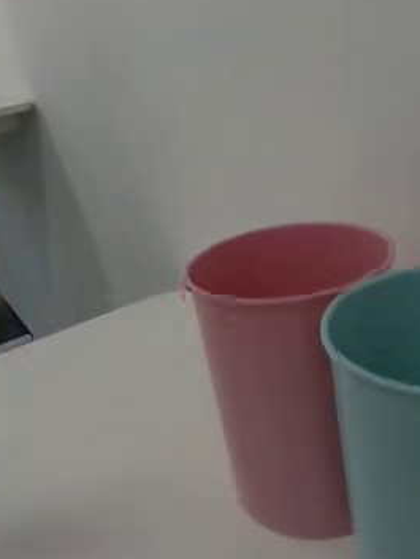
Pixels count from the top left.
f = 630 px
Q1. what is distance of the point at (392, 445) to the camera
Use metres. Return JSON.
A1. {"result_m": 0.321}

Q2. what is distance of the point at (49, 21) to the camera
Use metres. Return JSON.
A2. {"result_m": 1.248}

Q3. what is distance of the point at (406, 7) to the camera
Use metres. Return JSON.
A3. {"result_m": 0.527}

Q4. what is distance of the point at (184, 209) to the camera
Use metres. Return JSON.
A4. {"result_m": 0.997}

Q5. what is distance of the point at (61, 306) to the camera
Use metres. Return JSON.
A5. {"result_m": 1.968}

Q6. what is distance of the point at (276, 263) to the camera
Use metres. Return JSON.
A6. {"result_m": 0.570}

